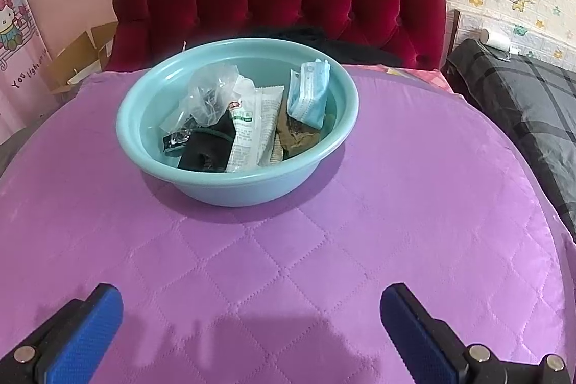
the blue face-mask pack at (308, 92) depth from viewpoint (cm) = 33.0
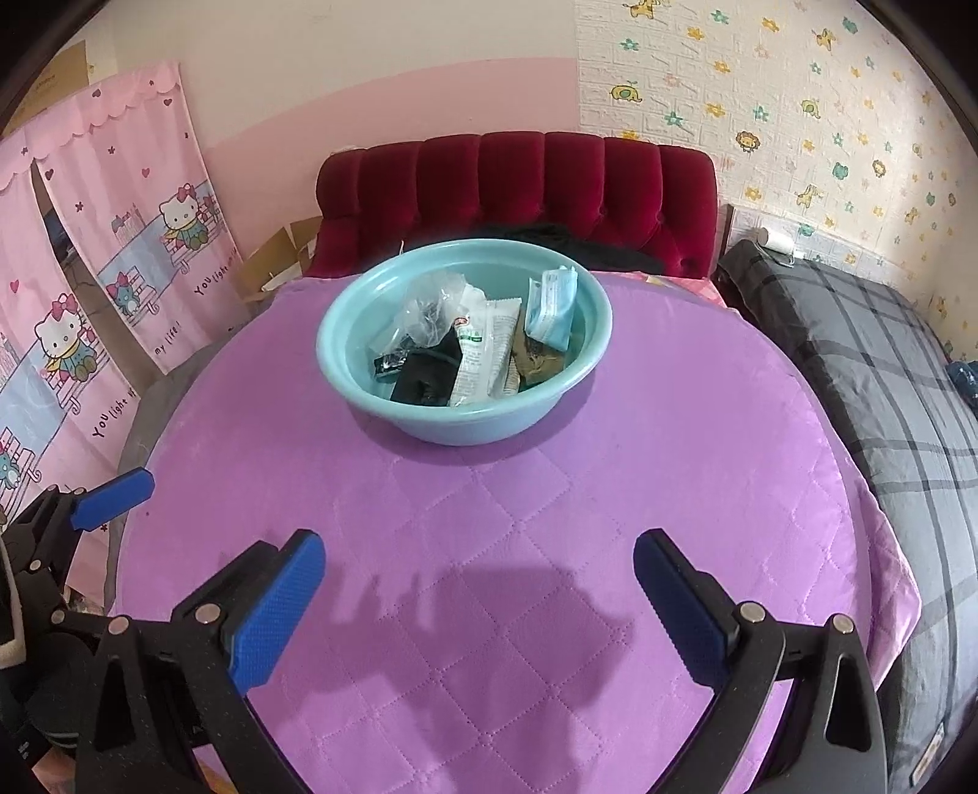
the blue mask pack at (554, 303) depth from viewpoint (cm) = 32.7
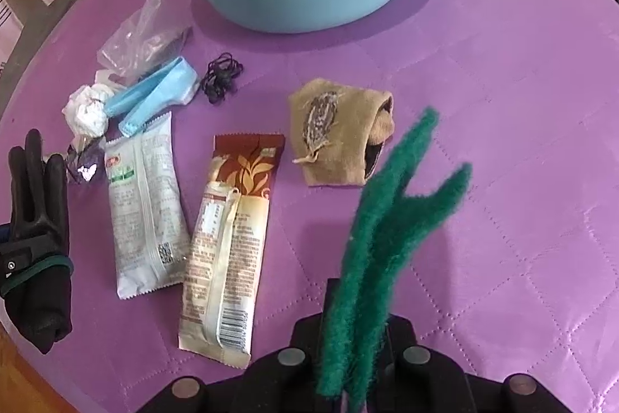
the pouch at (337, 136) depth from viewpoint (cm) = 20.3
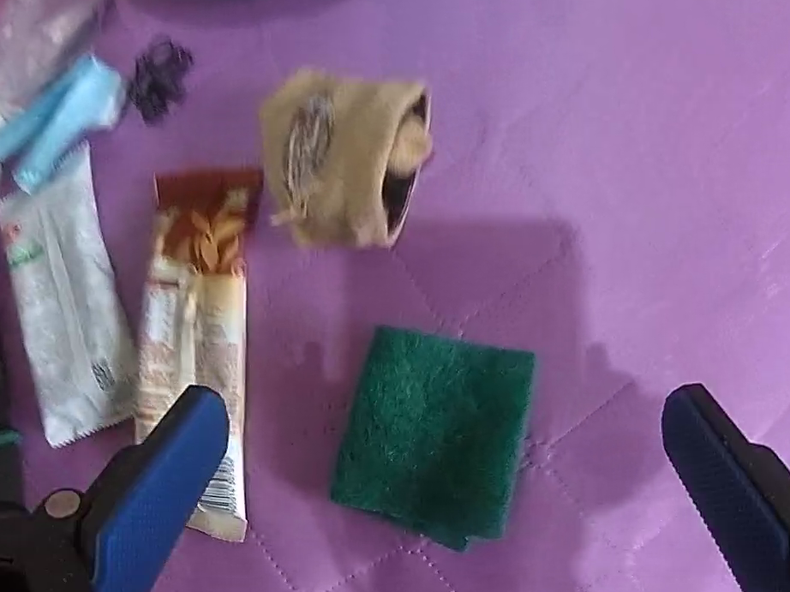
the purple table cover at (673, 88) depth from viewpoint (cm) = 22.8
